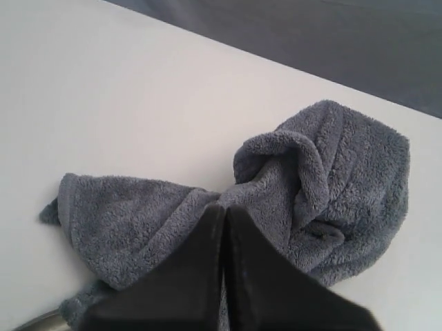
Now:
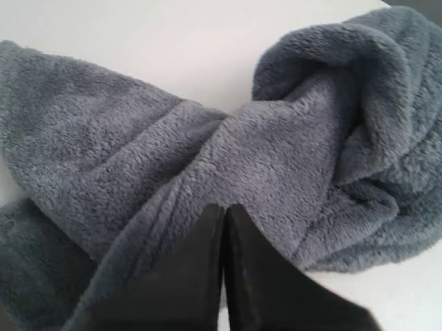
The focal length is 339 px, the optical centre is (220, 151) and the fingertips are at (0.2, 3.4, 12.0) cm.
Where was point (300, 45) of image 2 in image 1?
[254, 148]
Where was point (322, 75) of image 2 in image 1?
[273, 160]
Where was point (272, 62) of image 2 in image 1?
[241, 158]
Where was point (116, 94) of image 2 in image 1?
[146, 195]
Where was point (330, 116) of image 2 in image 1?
[281, 185]
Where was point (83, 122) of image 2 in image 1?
[127, 220]
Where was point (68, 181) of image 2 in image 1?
[125, 261]
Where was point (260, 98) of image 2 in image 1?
[240, 180]
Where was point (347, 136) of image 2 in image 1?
[294, 196]
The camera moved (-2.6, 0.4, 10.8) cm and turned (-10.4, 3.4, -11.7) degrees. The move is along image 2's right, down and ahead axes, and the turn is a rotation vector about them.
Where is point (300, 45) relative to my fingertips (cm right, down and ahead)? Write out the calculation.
In image 1: (254, 148)
Lens distortion: small
With the camera's turn undone = (254, 148) rotated by (10.4, -3.4, 11.7) degrees = (240, 91)
Disparity in x = 240 − 300 = -60 px
Pixels from centre = 240 − 220 = 20 px
Depth = (focal length × move right − pixels from centre × move ahead) ÷ disparity = (339 × (-2.6) − 20 × 10.8) ÷ (-60) = (-881.4 − 216) ÷ (-60) = -1097.4 ÷ (-60) = 18.3 cm
Right of the camera = (x − centre x) × depth ÷ focal length = (300 − 220) × 18.3 ÷ 339 = 4.3 cm
Down from the camera = (y − centre y) × depth ÷ focal length = (45 − 151) × 18.3 ÷ 339 = -5.7 cm
Offset = (right, down, depth) − fingertips = (4.3, -5.7, 18.3) − (0.2, 3.4, 12.0) = (4.1, -9.1, 6.3) cm
If I closed now, would that point be between the fingertips? no
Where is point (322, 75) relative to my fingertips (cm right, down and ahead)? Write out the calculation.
In image 1: (273, 160)
Lens distortion: small
With the camera's turn undone = (273, 160) rotated by (10.4, -3.4, 11.7) degrees = (256, 107)
Disparity in x = 256 − 322 = -66 px
Pixels from centre = 256 − 220 = 36 px
Depth = (focal length × move right − pixels from centre × move ahead) ÷ disparity = (339 × (-2.6) − 36 × 10.8) ÷ (-66) = (-881.4 − 388.8) ÷ (-66) = -1270.2 ÷ (-66) = 19.2 cm
Right of the camera = (x − centre x) × depth ÷ focal length = (322 − 220) × 19.2 ÷ 339 = 5.8 cm
Down from the camera = (y − centre y) × depth ÷ focal length = (75 − 151) × 19.2 ÷ 339 = -4.3 cm
Offset = (right, down, depth) − fingertips = (5.8, -4.3, 19.2) − (0.2, 3.4, 12.0) = (5.6, -7.7, 7.2) cm
If I closed now, would that point be between the fingertips? no
